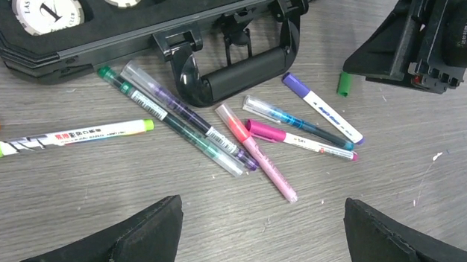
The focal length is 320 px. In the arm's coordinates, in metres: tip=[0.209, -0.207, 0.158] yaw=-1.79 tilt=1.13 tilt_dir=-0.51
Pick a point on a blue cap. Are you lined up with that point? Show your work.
Blue cap: pixel (292, 82)
Spot straight below the gripper: (174, 215)
Offset right in the image: about 0.112 m
Offset up in the image: about 0.139 m
Image right, in the arm's axes = (cos(yaw), sin(yaw)) = (cos(-1.79), sin(-1.79)) = (-0.217, -0.976)
Image up, in the arm's axes = (-sin(yaw), cos(yaw)) = (0.976, -0.217)
Move = offset right * image right + offset up * image up = 0.112 * (-0.217, -0.976) + 0.139 * (0.976, -0.217) = (0.111, -0.139) m
Target = tip + move = (0.209, -0.207) + (0.111, -0.139) = (0.320, -0.346) m
Distance to move = sqrt(0.111^2 + (-0.139)^2) = 0.178 m
Lined up (within 0.02 m)? 0.178 >= 0.02, so no
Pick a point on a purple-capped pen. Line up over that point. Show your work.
Purple-capped pen: pixel (132, 73)
Spot straight below the gripper: (174, 215)
Offset right in the image: about -0.043 m
Offset up in the image: about 0.110 m
Image right, in the arm's axes = (cos(yaw), sin(yaw)) = (cos(-1.79), sin(-1.79)) = (-0.217, -0.976)
Image up, in the arm's axes = (-sin(yaw), cos(yaw)) = (0.976, -0.217)
Move = offset right * image right + offset up * image up = -0.043 * (-0.217, -0.976) + 0.110 * (0.976, -0.217) = (0.117, 0.018) m
Target = tip + move = (0.209, -0.207) + (0.117, 0.018) = (0.326, -0.189) m
Distance to move = sqrt(0.117^2 + 0.018^2) = 0.118 m
Lined up before moving (within 0.02 m)? 0.118 >= 0.02, so no
